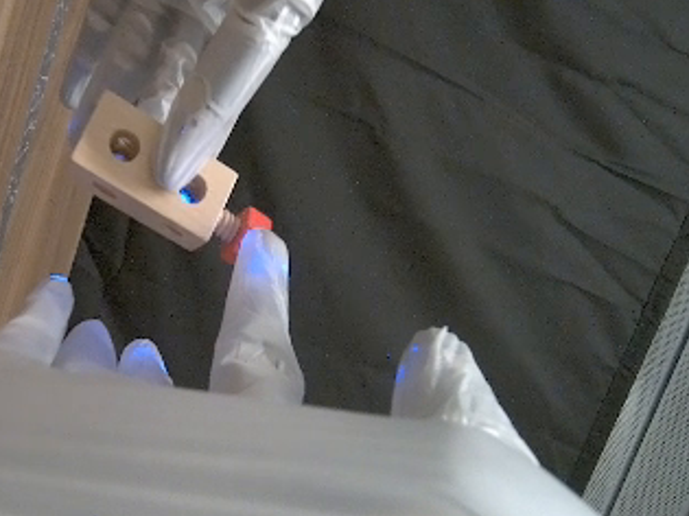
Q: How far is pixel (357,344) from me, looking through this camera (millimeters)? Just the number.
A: 714
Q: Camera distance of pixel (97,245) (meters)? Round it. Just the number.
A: 0.59
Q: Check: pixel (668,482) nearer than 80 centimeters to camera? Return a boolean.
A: False
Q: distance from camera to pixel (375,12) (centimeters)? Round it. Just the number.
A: 70
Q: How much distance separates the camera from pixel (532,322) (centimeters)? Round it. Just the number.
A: 79
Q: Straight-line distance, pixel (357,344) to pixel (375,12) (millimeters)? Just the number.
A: 408
